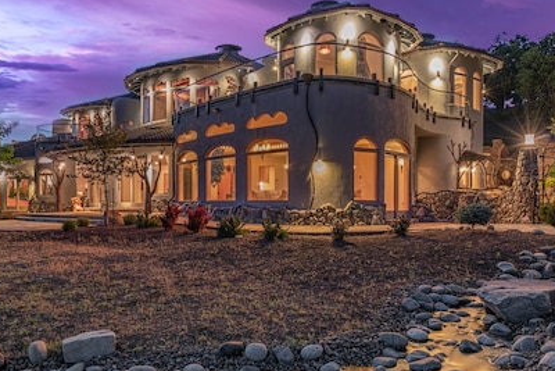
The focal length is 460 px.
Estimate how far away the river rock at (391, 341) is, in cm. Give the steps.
Edge pixels: (378, 335), (407, 345)
True span ~ 37.6 cm
Apparent span = sqrt((407 - 378)**2 + (345 - 335)**2) = 31 px
Depth = focal length * true span / apparent span = 460 * 37.6 / 31 = 557.9 cm
